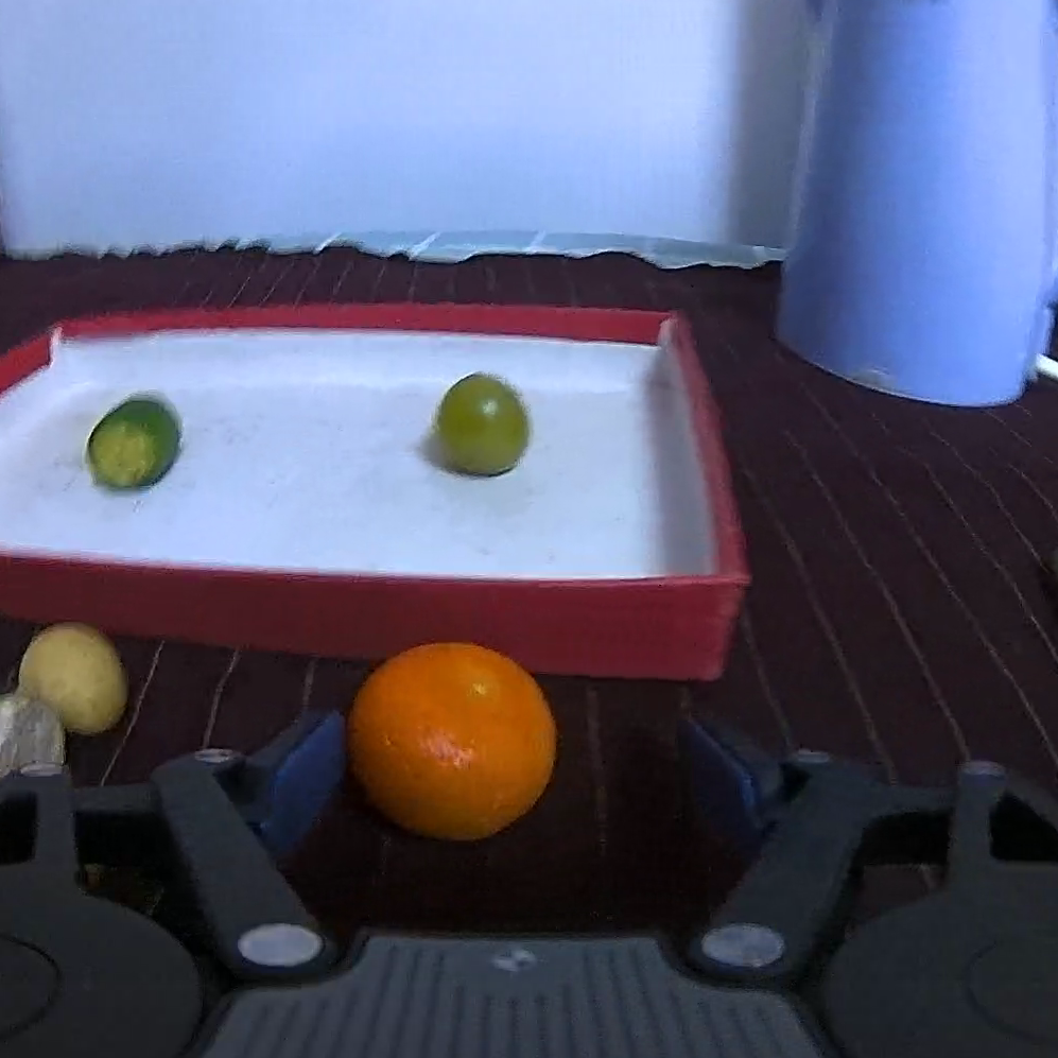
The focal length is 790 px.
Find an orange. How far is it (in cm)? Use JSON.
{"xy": [453, 731], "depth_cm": 13.1}
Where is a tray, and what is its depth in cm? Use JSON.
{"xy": [306, 520], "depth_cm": 26.3}
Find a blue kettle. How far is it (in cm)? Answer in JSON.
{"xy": [924, 276], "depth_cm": 33.2}
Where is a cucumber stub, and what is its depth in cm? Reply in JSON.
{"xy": [135, 438], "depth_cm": 27.4}
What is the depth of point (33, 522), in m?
0.269
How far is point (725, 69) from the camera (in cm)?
70.9
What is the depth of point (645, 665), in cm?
19.5
